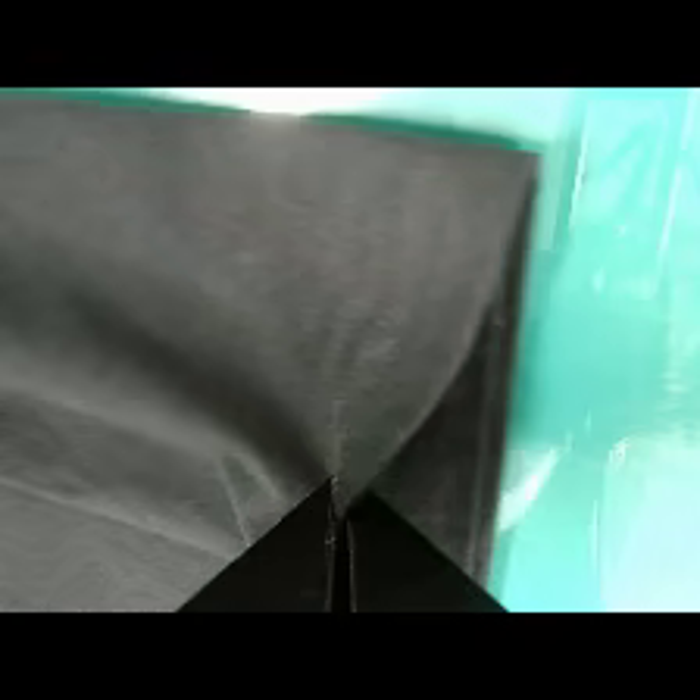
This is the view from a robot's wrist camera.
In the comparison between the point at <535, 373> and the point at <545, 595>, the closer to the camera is the point at <535, 373>.
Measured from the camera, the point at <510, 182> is 15 centimeters away.
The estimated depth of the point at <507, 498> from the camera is 18 centimeters.
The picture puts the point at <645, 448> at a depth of 17 centimeters.
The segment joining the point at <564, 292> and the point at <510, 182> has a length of 3 centimeters.
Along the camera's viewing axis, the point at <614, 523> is 18 centimeters out.
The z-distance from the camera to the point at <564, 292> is 16 centimeters.
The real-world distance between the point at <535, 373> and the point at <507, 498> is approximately 4 centimeters.
